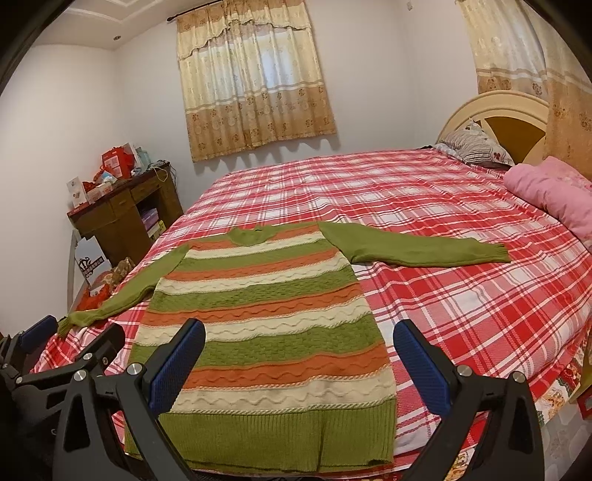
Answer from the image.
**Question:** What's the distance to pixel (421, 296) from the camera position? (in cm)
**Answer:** About 32.2 cm from the camera.

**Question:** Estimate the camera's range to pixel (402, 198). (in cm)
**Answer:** Roughly 66.5 cm.

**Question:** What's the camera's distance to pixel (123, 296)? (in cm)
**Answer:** Its depth is about 41.4 cm.

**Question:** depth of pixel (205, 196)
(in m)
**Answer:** I'd say 1.092 m.

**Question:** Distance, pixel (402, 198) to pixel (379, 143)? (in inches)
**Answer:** Approximately 75.0 in.

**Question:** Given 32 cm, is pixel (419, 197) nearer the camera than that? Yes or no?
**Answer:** no

